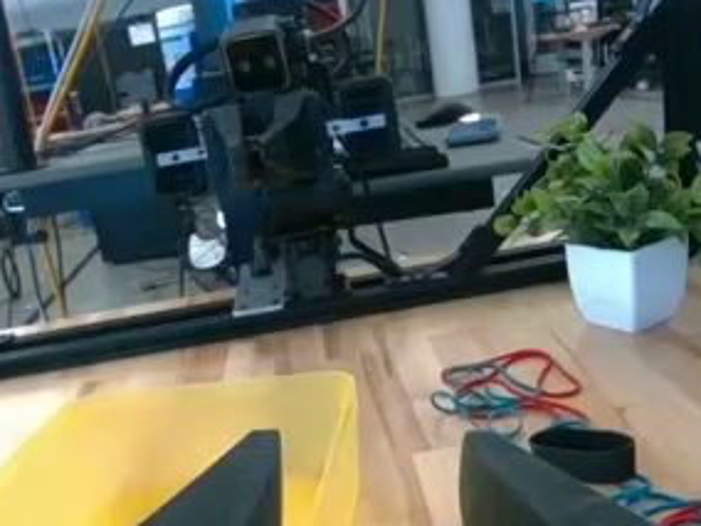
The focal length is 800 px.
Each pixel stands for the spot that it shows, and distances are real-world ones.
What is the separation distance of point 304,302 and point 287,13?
195 mm

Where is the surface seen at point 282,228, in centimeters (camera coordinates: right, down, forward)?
(-5.1, -2.5, 59.2)

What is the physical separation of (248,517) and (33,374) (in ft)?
1.687

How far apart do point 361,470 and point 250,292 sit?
0.244 m

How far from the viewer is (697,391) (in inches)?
15.59

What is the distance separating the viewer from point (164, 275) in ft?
2.256

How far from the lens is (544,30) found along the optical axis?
3256mm

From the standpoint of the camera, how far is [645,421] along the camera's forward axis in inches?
14.96

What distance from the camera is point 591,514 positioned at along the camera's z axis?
0.078 metres

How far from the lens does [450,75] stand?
3182 millimetres

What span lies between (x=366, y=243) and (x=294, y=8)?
0.688ft

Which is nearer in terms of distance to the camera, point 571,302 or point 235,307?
point 571,302

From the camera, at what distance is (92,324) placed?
1.946 feet

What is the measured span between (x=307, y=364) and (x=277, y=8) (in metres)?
0.235

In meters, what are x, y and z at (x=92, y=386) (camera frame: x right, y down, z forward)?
(-0.165, 0.079, 0.496)

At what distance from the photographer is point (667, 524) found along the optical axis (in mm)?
312

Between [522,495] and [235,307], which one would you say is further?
[235,307]

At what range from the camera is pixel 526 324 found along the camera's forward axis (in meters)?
0.489

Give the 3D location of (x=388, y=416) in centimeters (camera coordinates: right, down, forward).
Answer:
(1.9, 8.1, 41.6)

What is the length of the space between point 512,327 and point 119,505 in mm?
250

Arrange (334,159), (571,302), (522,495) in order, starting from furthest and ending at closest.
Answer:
(334,159) > (571,302) > (522,495)

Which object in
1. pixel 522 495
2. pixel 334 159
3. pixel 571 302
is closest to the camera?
pixel 522 495
